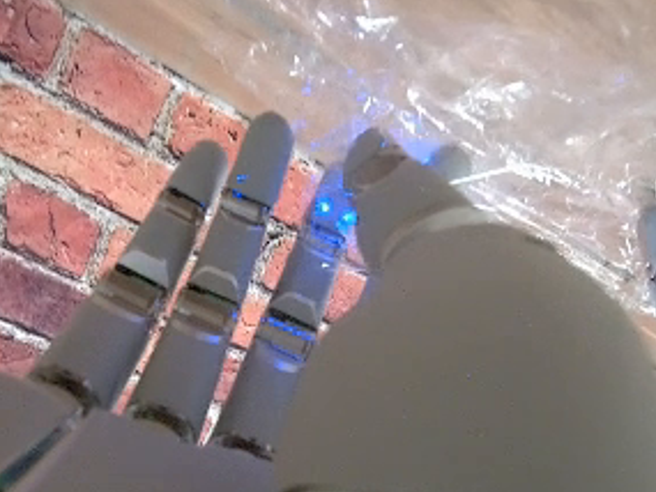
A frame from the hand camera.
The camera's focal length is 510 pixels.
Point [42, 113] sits 45 centimetres from the camera.
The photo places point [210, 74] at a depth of 44 centimetres.
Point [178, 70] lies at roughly 48 centimetres from the camera.
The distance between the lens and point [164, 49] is 43 centimetres.
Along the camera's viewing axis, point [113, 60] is 47 centimetres out.
